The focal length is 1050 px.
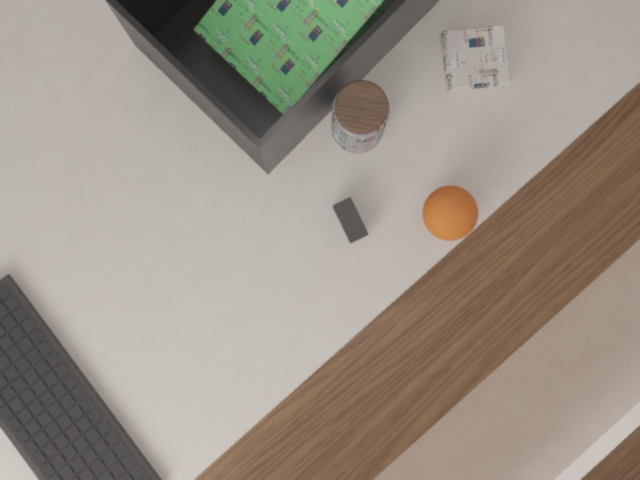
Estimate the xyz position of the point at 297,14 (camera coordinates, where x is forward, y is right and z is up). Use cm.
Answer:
(135.8, -2.9, 29.0)

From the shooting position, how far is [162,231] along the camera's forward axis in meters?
1.455

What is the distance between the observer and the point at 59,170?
4.793ft

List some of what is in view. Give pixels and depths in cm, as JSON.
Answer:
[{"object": "jar", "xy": [359, 116], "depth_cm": 131.4}, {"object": "box", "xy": [474, 59], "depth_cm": 144.5}]

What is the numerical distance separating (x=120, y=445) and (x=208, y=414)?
4.87 inches

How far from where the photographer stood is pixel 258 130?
1463 mm

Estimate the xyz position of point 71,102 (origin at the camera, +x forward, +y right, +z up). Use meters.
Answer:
(1.468, -0.346, 0.191)

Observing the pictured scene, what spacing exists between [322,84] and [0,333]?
0.564m

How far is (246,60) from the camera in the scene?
4.548 ft

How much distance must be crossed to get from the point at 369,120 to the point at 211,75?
0.275m

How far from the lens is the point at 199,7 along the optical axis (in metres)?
1.476

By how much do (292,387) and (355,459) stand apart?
0.813m

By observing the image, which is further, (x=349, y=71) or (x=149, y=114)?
(x=149, y=114)

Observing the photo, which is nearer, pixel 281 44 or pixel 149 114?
pixel 281 44

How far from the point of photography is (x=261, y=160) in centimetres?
135.2

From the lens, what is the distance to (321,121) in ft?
4.813

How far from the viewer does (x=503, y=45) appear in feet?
4.745
